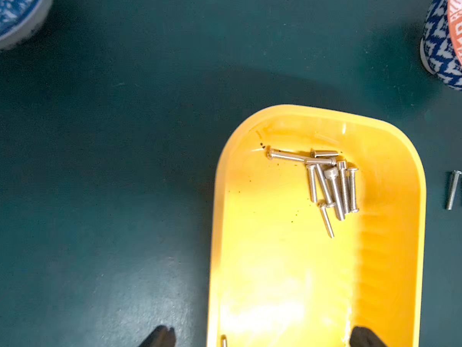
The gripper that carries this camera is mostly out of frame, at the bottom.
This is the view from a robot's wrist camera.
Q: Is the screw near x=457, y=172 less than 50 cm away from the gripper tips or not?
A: yep
